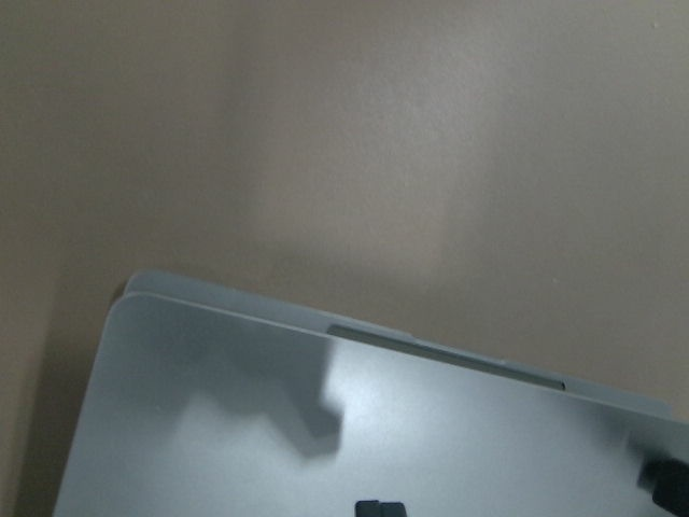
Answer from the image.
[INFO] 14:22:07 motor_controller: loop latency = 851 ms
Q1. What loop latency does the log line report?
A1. The log line reports a loop latency of 851 ms.

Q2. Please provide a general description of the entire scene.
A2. A flat, grey object with a rounded corner and a narrow slot along its edge, resembling a closed laptop, lies on a plain brownish surface. Dark shadows fall across it, and small black parts, possibly belonging to a gripper, appear at the edges of the view.

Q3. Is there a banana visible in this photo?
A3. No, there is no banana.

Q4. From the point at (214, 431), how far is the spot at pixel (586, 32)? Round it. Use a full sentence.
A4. Going straight from the point at (214, 431) to the spot at pixel (586, 32) covers 29 cm.

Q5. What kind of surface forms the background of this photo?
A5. The background is a plain, smooth, brownish-beige surface.

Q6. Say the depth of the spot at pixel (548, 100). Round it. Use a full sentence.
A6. From the lens, the spot at pixel (548, 100) is about 28 cm away.

